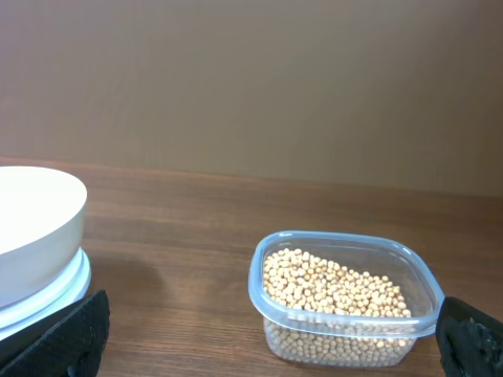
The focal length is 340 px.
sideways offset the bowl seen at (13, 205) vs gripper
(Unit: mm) 273 mm left
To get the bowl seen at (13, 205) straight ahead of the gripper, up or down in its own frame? down
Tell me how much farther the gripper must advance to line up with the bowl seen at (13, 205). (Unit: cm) 23.7 cm
